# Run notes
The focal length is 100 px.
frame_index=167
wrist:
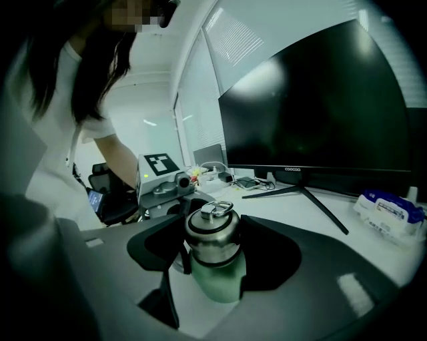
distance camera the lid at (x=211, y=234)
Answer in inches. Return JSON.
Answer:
{"estimate_in": 2.7}
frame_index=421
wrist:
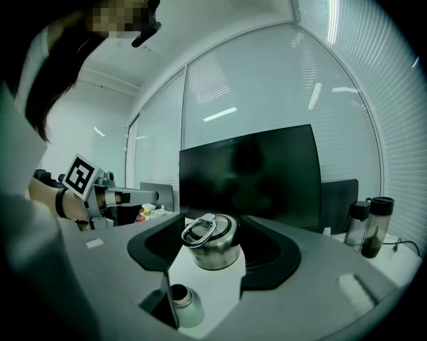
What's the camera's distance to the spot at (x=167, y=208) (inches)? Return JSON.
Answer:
{"estimate_in": 30.9}
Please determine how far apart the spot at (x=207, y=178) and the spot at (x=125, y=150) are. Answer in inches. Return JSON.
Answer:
{"estimate_in": 100.8}
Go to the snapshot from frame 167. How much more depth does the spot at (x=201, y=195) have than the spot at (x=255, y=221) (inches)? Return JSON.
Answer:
{"estimate_in": 4.3}
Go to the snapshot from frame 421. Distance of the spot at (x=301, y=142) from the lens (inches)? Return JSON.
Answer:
{"estimate_in": 10.3}
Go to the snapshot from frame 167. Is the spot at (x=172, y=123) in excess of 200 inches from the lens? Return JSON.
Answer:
{"estimate": false}
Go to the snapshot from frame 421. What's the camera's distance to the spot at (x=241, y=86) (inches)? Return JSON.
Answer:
{"estimate_in": 20.5}
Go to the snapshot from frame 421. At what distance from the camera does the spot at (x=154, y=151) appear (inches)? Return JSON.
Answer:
{"estimate_in": 40.6}
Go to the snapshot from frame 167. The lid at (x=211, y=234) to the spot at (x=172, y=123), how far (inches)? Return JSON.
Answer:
{"estimate_in": 114.8}
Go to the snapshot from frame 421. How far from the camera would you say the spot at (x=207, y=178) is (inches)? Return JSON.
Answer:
{"estimate_in": 17.1}
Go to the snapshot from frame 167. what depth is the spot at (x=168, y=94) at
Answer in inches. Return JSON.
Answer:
{"estimate_in": 92.6}
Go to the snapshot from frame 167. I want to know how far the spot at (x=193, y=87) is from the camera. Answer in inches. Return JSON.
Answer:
{"estimate_in": 41.4}
